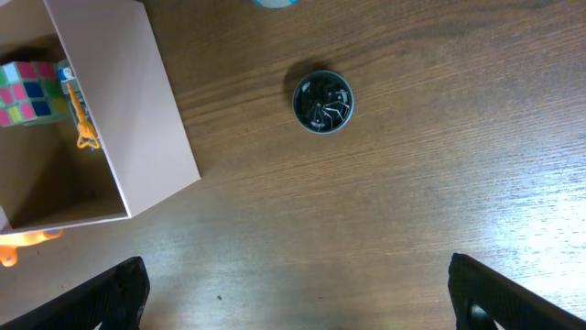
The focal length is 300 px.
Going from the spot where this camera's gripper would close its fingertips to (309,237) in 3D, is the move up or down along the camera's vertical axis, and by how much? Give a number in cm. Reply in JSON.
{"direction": "down", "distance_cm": 4.5}

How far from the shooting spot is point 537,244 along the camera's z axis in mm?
258

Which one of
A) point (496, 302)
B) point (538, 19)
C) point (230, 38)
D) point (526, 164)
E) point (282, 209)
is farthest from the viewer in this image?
point (282, 209)

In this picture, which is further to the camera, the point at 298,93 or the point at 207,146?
the point at 207,146

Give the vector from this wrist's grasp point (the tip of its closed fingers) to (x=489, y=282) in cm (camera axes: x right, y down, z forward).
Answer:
(4.9, -0.6, -2.2)

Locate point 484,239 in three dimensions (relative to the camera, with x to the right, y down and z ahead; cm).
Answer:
(17.8, 6.9, 26.9)

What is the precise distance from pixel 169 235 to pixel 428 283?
0.303m

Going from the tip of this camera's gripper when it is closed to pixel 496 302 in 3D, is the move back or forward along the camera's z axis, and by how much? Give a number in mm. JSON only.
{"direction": "back", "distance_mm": 27}

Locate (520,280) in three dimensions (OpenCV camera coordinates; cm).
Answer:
(21.1, 10.7, 27.0)

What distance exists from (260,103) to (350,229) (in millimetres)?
156

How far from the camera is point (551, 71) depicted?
22.2cm

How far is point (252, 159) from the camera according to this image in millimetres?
313

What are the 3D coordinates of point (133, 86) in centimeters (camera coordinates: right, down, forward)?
(-14.6, -7.2, 27.4)

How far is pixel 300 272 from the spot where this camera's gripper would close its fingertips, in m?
0.256

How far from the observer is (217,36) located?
286 mm

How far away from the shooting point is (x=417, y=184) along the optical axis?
0.273 meters

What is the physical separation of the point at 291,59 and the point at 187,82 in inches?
4.54

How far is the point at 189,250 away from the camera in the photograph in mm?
373

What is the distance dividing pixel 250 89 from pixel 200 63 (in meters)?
0.060

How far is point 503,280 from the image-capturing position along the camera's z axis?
2.85 inches

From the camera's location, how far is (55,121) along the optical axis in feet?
1.153

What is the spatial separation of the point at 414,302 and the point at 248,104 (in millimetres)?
265

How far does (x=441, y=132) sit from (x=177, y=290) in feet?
1.230

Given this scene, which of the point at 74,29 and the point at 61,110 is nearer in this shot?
the point at 74,29

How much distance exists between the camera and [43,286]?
487mm

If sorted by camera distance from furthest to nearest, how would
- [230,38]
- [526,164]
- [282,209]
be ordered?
[282,209], [230,38], [526,164]

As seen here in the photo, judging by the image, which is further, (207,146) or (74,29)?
(207,146)
